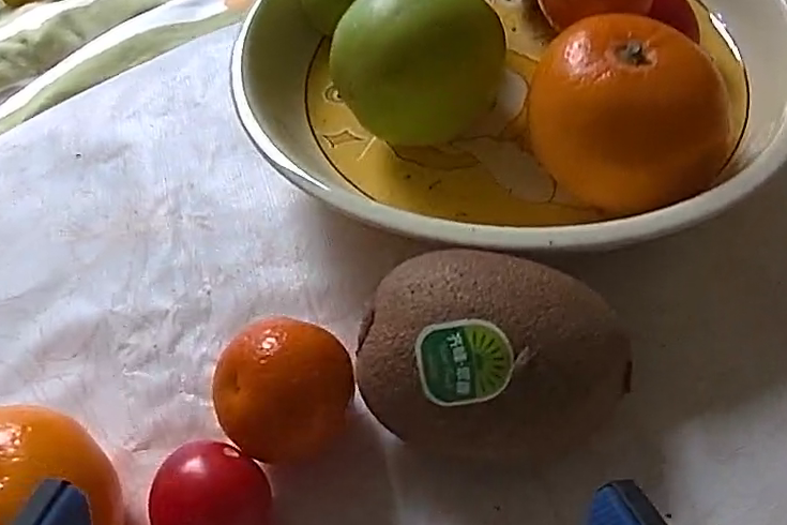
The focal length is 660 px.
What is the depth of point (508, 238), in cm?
15.0
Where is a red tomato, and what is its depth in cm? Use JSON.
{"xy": [211, 498], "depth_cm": 15.0}
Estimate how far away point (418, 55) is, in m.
0.172
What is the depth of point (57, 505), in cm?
10.0
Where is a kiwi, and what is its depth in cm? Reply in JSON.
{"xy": [496, 358], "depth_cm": 13.5}
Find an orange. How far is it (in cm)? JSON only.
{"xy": [282, 378], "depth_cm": 15.4}
